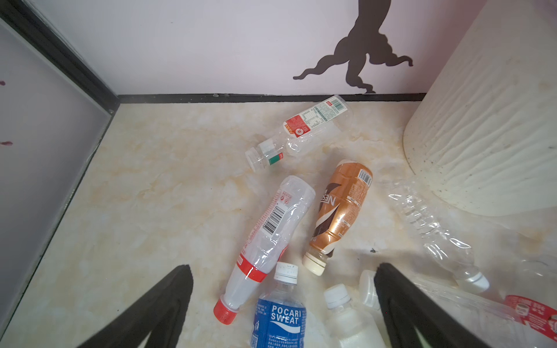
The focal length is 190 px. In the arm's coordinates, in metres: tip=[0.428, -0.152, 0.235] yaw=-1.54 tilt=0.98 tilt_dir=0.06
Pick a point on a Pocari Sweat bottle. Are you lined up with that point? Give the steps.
Pocari Sweat bottle: pixel (280, 319)
Going straight down, the gripper lands at: (286, 280)
Gap right in the image ≈ -0.007 m
Gap up in the image ≈ -0.036 m
Image right, in the arm's axes = (cos(yaw), sin(yaw)) = (cos(-1.54), sin(-1.54)) = (0.031, -1.000)
Image up, in the arm's axes = (-sin(yaw), cos(yaw)) = (1.000, 0.031)
Move = gap right * image right + gap up * image up = -0.007 * (0.031, -1.000) + (-0.036) * (1.000, 0.031) = (-0.036, 0.006) m
Target = tip + move = (0.428, -0.152) + (-0.036, 0.006) = (0.392, -0.146) m
Distance to move = sqrt((-0.036)^2 + 0.006^2) = 0.036 m
Lined up (within 0.02 m)? 0.036 >= 0.02, so no
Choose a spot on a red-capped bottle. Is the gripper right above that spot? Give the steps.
Red-capped bottle: pixel (265, 241)
Going straight down, the gripper lands at: (286, 280)
Gap right in the image ≈ -0.028 m
Gap up in the image ≈ 0.045 m
Image right, in the arm's axes = (cos(yaw), sin(yaw)) = (cos(-1.54), sin(-1.54)) = (0.031, -1.000)
Image up, in the arm's axes = (-sin(yaw), cos(yaw)) = (1.000, 0.031)
Move = gap right * image right + gap up * image up = -0.028 * (0.031, -1.000) + 0.045 * (1.000, 0.031) = (0.044, 0.029) m
Target = tip + move = (0.428, -0.152) + (0.044, 0.029) = (0.472, -0.123) m
Distance to move = sqrt(0.044^2 + 0.029^2) = 0.053 m
Lined up (within 0.02 m)? 0.053 >= 0.02, so no
